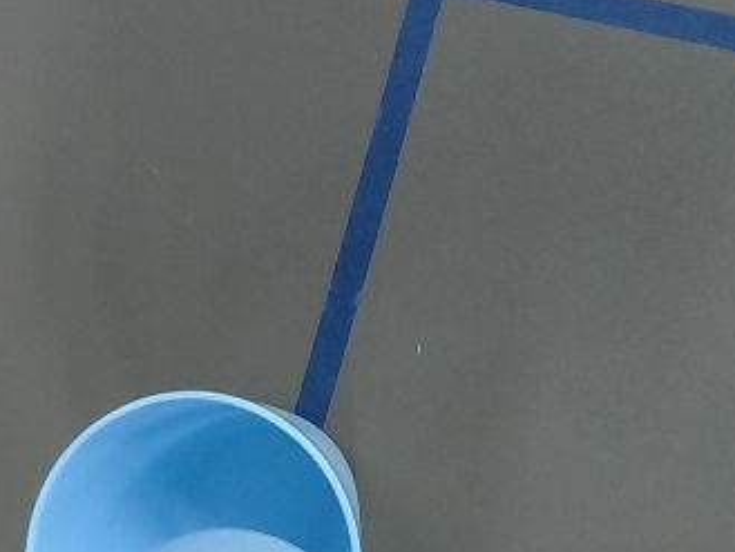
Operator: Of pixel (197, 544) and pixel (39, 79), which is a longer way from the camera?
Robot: pixel (39, 79)
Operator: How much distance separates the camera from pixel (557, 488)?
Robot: 30.4 centimeters
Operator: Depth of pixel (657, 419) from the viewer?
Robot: 30.2 centimeters
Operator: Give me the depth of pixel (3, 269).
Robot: 32.4 centimeters
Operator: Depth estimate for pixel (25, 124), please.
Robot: 32.5 centimeters
